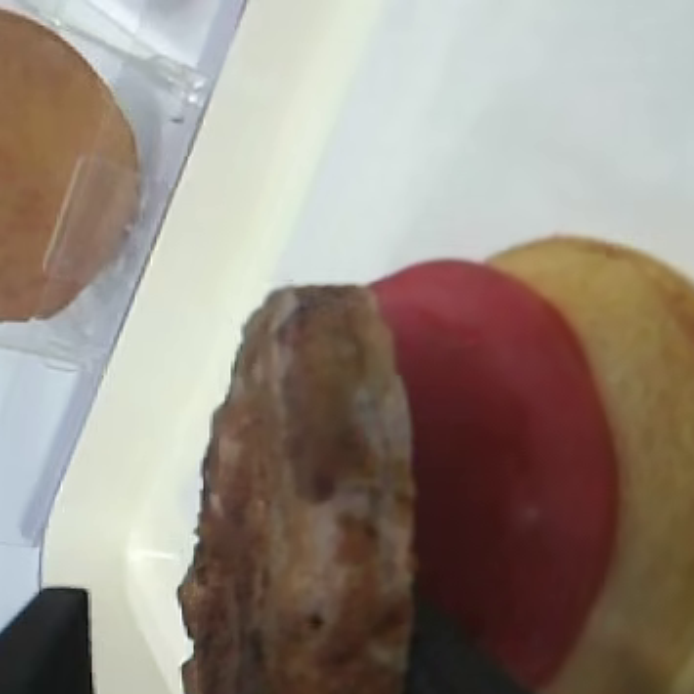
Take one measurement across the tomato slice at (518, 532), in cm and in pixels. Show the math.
Real size ≈ 6.6 cm
Edges: (479, 265), (541, 685)
Size in the image = √((541 - 479)² + (685 - 265)²) = 425 px
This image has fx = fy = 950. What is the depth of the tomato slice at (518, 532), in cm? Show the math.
Depth = focal length · real size / size in the image = 950 · 6.6 / 425 = 14.8 cm
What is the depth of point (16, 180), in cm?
29.9
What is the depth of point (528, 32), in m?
0.184
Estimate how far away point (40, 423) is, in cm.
36.8
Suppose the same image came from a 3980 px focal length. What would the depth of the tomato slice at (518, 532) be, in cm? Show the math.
Depth = focal length · real size / size in the image = 3980 · 6.6 / 425 = 61.8 cm
